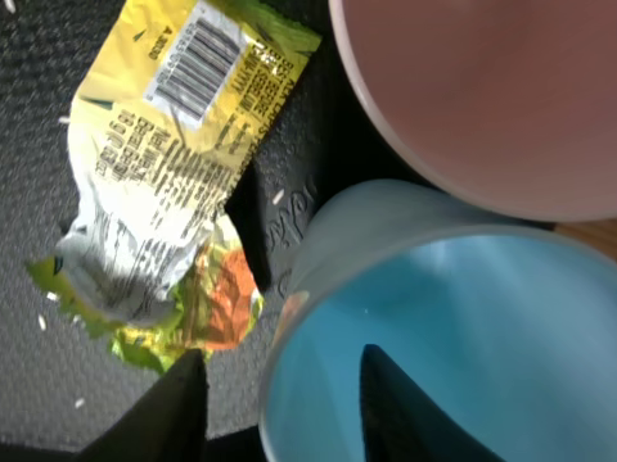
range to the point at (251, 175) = 14.8 centimetres
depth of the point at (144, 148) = 11.5 centimetres
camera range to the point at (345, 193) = 14.5 centimetres
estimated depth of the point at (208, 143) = 12.1 centimetres
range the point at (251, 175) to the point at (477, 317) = 8.8 centimetres
